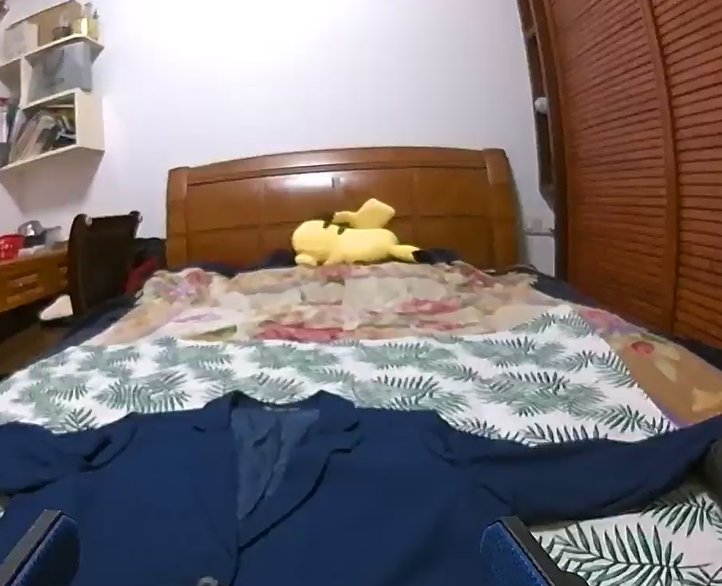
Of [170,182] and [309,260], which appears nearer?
[309,260]

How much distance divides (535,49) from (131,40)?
6.006 feet

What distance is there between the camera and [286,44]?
1.954 m

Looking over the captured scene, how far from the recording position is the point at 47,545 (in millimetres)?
74

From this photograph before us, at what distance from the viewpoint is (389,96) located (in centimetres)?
199.8

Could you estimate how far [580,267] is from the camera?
1551 millimetres

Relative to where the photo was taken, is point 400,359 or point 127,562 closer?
point 127,562

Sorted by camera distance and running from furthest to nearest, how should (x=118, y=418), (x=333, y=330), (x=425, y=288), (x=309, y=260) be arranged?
(x=309, y=260) > (x=425, y=288) > (x=333, y=330) > (x=118, y=418)

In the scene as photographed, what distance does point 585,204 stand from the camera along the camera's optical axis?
58.76 inches

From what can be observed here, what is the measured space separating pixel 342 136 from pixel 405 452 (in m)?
1.766

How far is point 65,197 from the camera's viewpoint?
203.3 centimetres

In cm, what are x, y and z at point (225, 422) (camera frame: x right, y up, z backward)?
(-17.1, -16.3, -58.0)

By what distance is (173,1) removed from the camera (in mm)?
1899

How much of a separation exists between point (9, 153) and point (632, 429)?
248.3 cm

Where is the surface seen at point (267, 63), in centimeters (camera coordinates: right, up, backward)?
(-36.9, 103.9, -196.5)

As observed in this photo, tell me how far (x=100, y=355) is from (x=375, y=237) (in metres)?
1.094

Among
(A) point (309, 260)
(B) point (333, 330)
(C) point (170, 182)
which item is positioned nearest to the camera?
(B) point (333, 330)

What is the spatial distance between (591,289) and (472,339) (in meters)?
0.739

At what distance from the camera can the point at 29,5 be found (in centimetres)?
183.5

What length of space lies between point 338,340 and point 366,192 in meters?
1.059

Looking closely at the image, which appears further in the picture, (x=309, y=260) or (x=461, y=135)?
(x=461, y=135)

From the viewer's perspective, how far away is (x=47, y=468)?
1.379 ft

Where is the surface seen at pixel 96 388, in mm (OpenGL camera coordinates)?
(-447, -153, -723)
